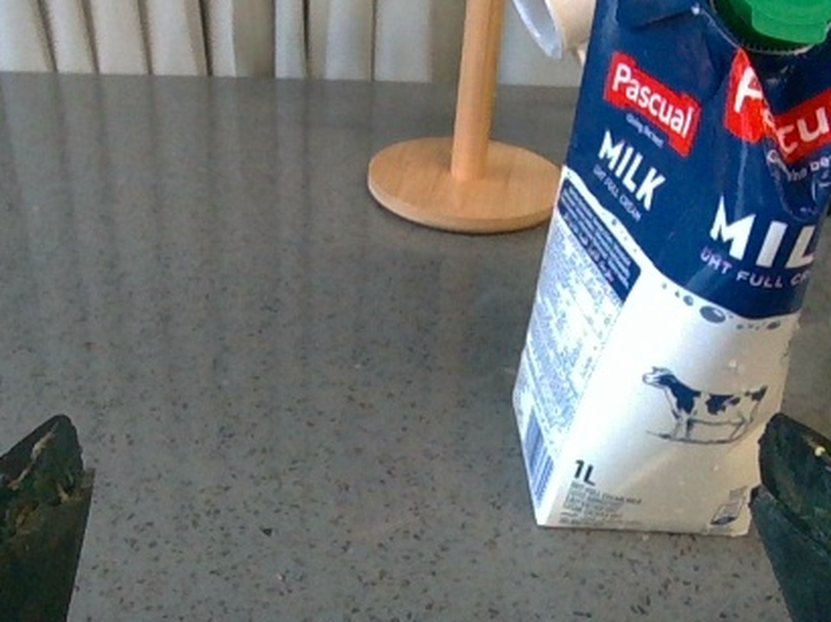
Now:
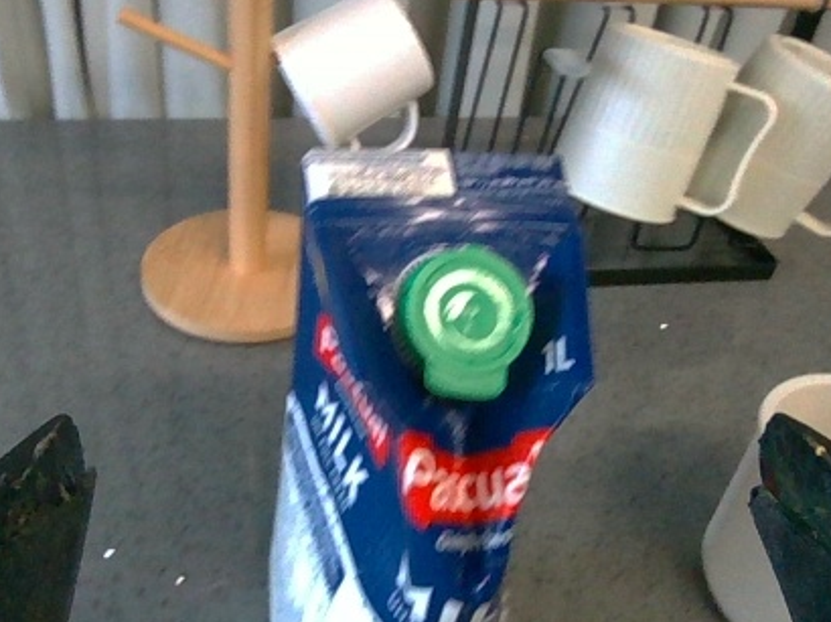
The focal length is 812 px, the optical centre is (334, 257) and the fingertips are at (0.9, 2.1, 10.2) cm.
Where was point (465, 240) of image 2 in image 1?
out of view
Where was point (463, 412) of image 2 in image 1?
[782, 67]
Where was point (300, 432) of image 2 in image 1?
[581, 189]
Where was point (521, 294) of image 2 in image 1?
out of view
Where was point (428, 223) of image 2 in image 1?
out of view
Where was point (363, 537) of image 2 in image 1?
[665, 226]
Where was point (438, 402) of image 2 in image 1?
[762, 53]
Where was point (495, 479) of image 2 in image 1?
[819, 115]
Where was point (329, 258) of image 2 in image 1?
out of view
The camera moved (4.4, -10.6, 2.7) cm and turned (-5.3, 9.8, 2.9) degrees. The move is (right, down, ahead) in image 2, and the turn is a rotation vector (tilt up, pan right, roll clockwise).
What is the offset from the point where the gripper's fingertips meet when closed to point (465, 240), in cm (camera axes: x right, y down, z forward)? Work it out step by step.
In image 1: out of view, so can't triangulate
Depth: about 18.8 cm
Right of the camera = (x - centre x) * depth / focal length = (465 - 334) * 18.8 / 812 = 3.0 cm
Down from the camera = (y - centre y) * depth / focal length = (240 - 257) * 18.8 / 812 = -0.4 cm
Offset = (right, down, depth) - fingertips = (3.0, -0.4, 18.8) - (0.9, 2.1, 10.2) = (2.1, -2.5, 8.6) cm
Between the fingers? no
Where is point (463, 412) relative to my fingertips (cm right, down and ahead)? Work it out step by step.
In image 1: (782, 67)
Lens distortion: small
Without the rotation = (782, 67) rotated by (5.3, -9.8, -2.9) degrees = (613, -15)
Disparity in y = -15 - 412 = -427 px
Pixels from centre = -15 - 257 = -272 px
Depth = (focal length * move down - pixels from centre * move ahead) / disparity = (812 * (-10.6) - (-272) * 2.7) / (-427) = (-8607.2 - (-734.4)) / (-427) = -7872.8 / (-427) = 18.4 cm
Right of the camera = (x - centre x) * depth / focal length = (463 - 334) * 18.4 / 812 = 2.9 cm
Down from the camera = (y - centre y) * depth / focal length = (412 - 257) * 18.4 / 812 = 3.5 cm
Offset = (right, down, depth) - fingertips = (2.9, 3.5, 18.4) - (0.9, 2.1, 10.2) = (2.0, 1.4, 8.2) cm
Between the fingers? no
